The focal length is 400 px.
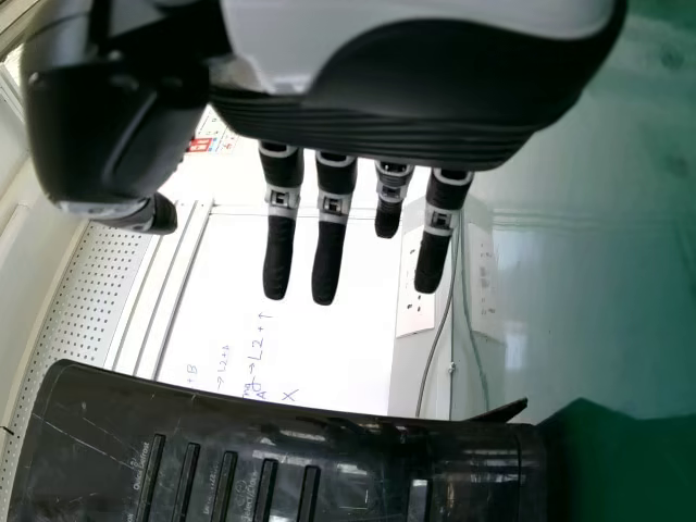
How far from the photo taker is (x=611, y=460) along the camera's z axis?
114 mm

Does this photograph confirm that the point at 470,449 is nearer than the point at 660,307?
No

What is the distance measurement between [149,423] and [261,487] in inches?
2.63

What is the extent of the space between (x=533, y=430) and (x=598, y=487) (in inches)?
1.99

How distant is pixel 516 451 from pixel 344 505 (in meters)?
0.081

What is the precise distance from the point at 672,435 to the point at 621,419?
0.032 meters

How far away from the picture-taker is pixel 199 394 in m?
0.188

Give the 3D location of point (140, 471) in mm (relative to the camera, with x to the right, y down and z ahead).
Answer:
(-107, 115, 153)

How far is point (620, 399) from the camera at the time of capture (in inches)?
4.67

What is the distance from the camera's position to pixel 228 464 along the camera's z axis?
6.26 inches

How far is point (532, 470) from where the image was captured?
0.492ft

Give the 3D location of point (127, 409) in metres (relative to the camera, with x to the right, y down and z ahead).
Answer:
(-0.122, 0.092, 0.174)

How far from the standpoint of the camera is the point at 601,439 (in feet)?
0.412

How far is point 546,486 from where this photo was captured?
144mm

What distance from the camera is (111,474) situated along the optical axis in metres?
0.150

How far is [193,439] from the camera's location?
166 mm

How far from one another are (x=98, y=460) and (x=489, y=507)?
7.48 inches

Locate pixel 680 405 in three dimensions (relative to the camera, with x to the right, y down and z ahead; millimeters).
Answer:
(91, 49, 84)

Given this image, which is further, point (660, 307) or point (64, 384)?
point (64, 384)

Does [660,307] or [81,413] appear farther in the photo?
[81,413]

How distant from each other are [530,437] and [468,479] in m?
0.036
